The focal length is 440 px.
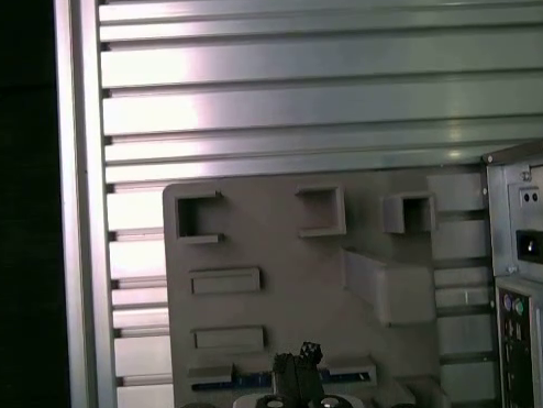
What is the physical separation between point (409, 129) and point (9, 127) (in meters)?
1.15

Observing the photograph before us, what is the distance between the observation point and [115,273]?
14.03 inches

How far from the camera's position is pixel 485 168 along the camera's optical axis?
0.37 m

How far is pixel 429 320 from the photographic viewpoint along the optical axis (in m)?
0.22

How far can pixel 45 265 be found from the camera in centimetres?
114.9

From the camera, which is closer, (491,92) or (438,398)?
(438,398)

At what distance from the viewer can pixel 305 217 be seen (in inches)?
13.94

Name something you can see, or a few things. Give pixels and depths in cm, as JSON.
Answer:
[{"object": "tray", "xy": [279, 241], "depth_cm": 35.3}]

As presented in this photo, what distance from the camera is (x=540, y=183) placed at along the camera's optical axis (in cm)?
31.2

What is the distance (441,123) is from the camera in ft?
1.20

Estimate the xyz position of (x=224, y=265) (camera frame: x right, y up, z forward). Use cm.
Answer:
(-3.8, -5.0, 35.2)

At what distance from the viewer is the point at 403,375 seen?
35.4cm

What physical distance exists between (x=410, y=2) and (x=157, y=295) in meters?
0.32

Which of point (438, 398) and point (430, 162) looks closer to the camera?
point (438, 398)

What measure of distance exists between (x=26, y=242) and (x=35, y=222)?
58 millimetres

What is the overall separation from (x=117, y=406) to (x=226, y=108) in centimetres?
26.2

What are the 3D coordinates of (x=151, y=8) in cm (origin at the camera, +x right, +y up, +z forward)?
(-10.1, 16.4, 36.2)
